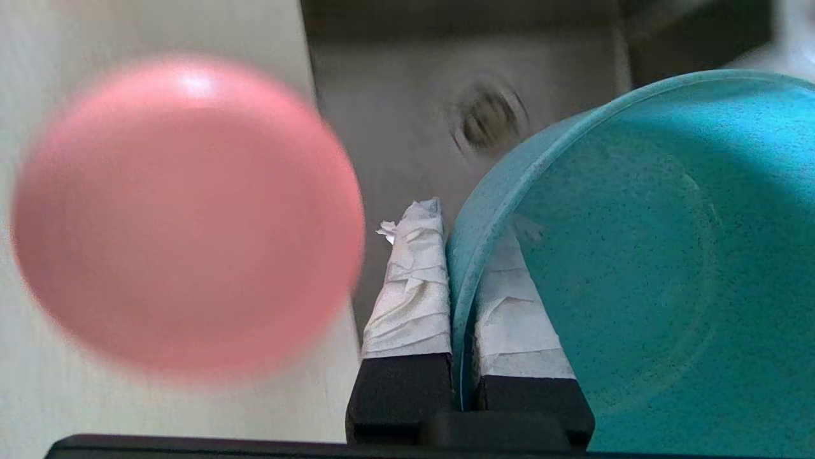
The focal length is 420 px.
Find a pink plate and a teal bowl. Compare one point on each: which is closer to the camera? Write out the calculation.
Pink plate: pixel (188, 215), depth ≈ 27.0 cm
Teal bowl: pixel (654, 195), depth ≈ 14.4 cm
Comparison: 14.4 < 27.0
Answer: teal bowl
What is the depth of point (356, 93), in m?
0.522
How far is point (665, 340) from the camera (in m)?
0.156
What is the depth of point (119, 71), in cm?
25.3
